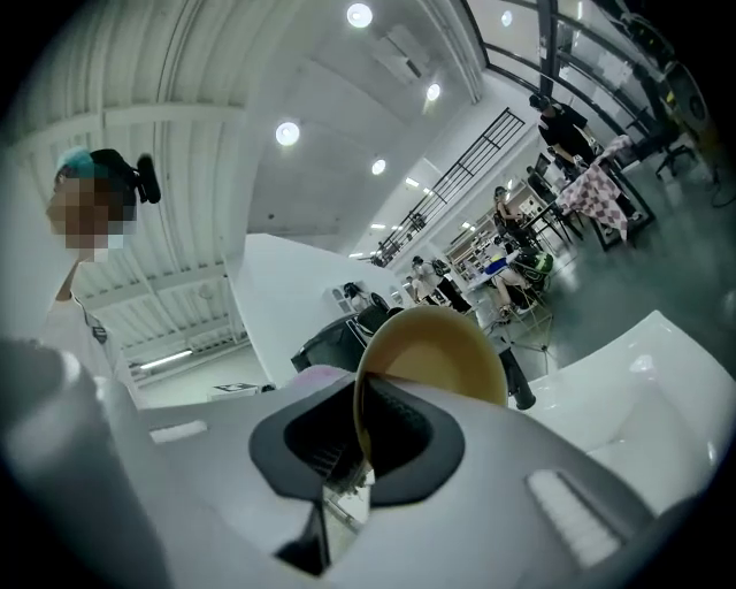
closer one (the spot at pixel (507, 321), the spot at pixel (267, 367)) = the spot at pixel (267, 367)
the spot at pixel (447, 205) vs the spot at pixel (283, 170) closest = the spot at pixel (283, 170)
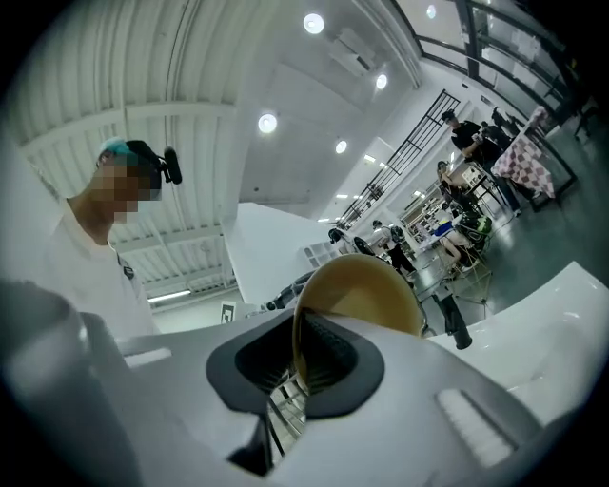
closer one (the spot at pixel (304, 181), the spot at pixel (346, 115)) = the spot at pixel (346, 115)
the spot at pixel (188, 184) vs the spot at pixel (280, 170) closest = the spot at pixel (188, 184)
